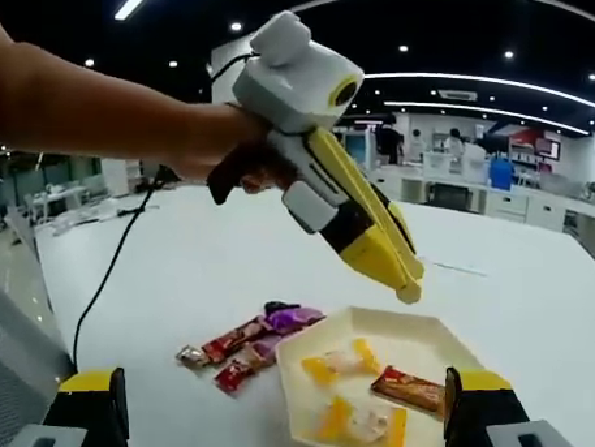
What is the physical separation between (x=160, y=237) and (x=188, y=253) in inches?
7.69

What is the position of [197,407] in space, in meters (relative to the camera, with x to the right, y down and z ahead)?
(-0.096, 0.175, 0.208)

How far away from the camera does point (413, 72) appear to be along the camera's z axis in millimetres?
4111

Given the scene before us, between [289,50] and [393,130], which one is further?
[393,130]

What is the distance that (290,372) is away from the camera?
24.6 centimetres

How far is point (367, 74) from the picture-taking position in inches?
177.15

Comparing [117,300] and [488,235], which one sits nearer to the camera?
[117,300]

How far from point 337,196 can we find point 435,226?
74.6cm

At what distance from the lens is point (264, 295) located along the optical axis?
42.6 cm

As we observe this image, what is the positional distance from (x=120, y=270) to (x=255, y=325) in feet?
1.30

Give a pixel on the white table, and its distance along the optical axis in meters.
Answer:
[175, 283], 0.462 meters

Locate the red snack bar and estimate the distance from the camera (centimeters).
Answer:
[408,390], 20.5 centimeters

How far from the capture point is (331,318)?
30.7cm

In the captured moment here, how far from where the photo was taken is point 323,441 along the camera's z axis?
0.529 ft

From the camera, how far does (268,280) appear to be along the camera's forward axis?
1.550ft

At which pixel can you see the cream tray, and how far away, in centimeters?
(305,420), 18.9 centimeters

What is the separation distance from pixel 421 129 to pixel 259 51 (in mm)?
6621

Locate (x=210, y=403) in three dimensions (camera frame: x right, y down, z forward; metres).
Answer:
(-0.084, 0.172, 0.214)

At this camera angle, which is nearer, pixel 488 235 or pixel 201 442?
pixel 201 442

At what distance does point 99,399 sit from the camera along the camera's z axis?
0.06m
